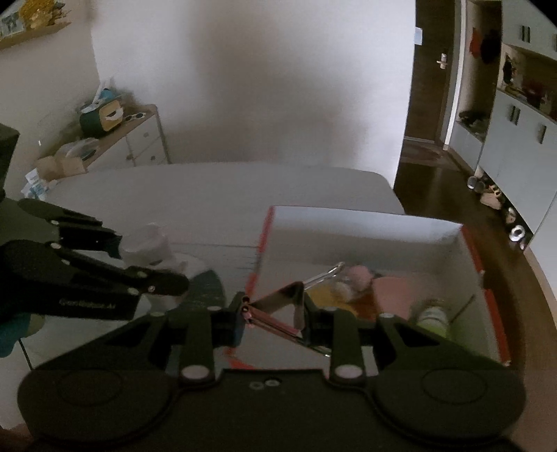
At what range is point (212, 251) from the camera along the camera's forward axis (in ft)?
1.451

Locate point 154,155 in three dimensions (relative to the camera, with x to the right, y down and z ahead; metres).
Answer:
(-0.625, -0.430, 1.208)

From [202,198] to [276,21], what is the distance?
90.9 cm

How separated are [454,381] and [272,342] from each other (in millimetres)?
288

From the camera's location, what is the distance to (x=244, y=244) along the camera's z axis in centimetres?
44.9

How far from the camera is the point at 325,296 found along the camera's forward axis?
1.040 feet

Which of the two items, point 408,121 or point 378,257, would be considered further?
point 408,121

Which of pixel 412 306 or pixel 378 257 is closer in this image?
pixel 412 306

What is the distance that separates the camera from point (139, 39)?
876 millimetres

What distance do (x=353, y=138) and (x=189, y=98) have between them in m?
0.856

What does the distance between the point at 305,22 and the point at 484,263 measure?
1712 millimetres

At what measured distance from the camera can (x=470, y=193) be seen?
71.59 inches

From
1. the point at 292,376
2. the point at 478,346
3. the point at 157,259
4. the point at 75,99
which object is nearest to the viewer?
the point at 292,376

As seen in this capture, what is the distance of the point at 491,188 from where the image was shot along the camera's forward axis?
165.5 cm

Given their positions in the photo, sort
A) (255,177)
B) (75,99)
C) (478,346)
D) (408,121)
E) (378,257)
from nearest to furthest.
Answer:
(478,346) → (378,257) → (255,177) → (75,99) → (408,121)

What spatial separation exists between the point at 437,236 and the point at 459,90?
281.1 centimetres

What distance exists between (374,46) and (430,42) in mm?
1901

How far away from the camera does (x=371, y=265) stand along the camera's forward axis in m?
0.380

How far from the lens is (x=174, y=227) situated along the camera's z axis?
0.493 m

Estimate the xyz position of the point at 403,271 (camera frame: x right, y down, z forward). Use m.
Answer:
(0.207, 0.053, 0.372)

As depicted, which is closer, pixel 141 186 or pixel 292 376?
pixel 292 376

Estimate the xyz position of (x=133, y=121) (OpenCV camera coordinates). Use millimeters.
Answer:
(-689, -576, 1052)

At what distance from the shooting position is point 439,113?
2.268 metres
